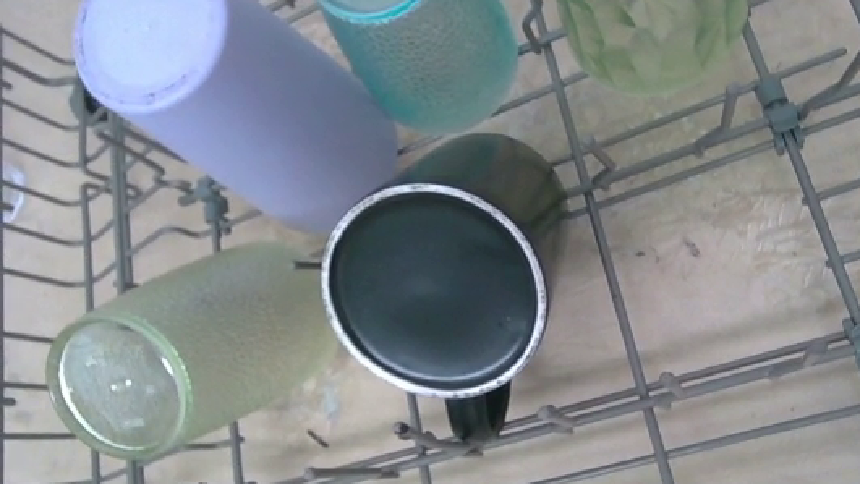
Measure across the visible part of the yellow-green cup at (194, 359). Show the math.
True span ~ 6.6 cm
Edge pixels: (156, 279), (226, 425)
Apparent span = sqrt((226 - 156)**2 + (425 - 279)**2) = 162 px
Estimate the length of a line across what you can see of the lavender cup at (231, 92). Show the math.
True span ~ 6.7 cm
Edge pixels: (182, 157), (285, 22)
Apparent span = sqrt((285 - 182)**2 + (157 - 22)**2) = 170 px
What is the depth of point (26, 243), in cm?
49.3
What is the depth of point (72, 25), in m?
0.53
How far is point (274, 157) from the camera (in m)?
0.27
